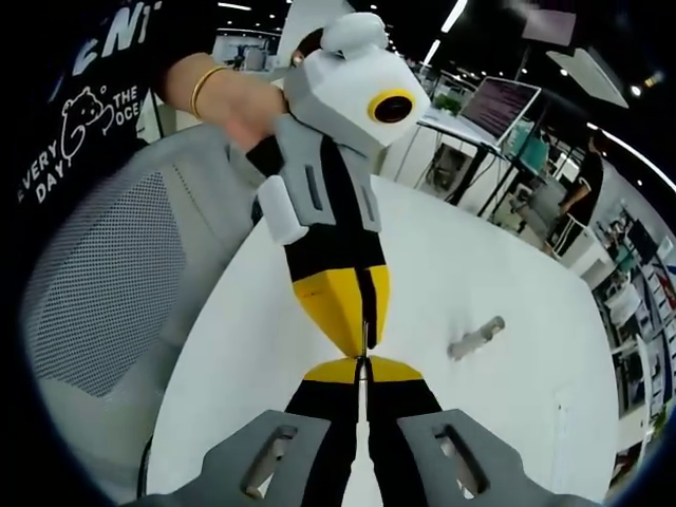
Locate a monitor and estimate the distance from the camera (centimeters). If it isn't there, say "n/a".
(505, 104), 42 centimeters

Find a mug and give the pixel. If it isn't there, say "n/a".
n/a

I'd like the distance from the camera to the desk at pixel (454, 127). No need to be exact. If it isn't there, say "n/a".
46 centimeters

